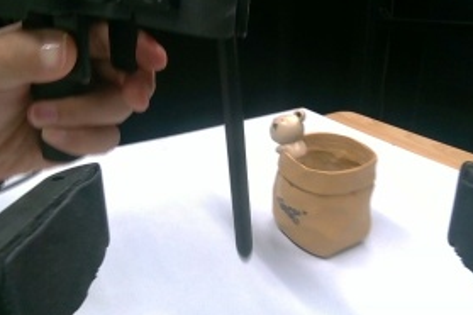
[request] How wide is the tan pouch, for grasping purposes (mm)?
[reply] 78
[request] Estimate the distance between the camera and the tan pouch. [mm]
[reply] 266
